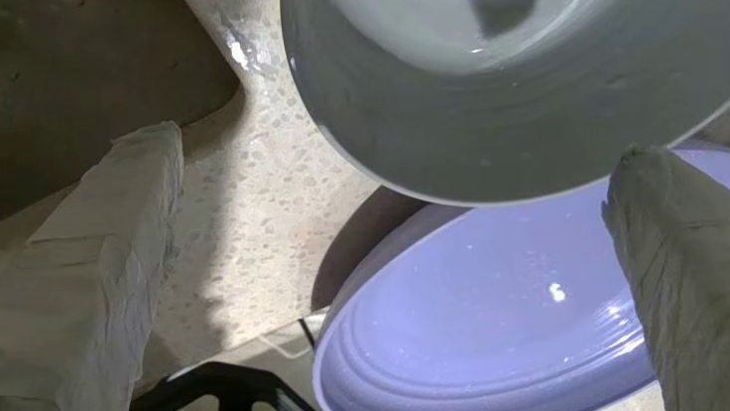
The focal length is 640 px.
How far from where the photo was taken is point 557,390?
1.071 feet

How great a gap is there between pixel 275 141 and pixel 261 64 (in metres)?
0.03

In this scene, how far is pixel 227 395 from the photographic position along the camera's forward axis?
14.91 inches

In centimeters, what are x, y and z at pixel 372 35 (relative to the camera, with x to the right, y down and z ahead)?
(0.2, -4.7, 17.7)

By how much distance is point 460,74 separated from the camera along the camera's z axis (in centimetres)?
18.9

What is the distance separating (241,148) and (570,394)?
0.725ft

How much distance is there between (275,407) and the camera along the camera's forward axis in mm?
387

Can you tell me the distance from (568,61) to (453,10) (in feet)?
0.12

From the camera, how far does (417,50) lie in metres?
0.18

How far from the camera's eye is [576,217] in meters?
0.25

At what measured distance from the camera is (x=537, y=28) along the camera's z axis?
18.6 centimetres

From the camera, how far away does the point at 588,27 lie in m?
0.18

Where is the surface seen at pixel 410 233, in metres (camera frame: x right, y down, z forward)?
(0.015, 0.010, 0.221)

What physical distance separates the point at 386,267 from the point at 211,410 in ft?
0.71

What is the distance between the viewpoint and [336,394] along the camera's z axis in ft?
0.91

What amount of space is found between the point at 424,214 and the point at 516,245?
0.05 m

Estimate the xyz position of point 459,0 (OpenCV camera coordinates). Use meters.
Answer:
(0.026, -0.057, 0.177)
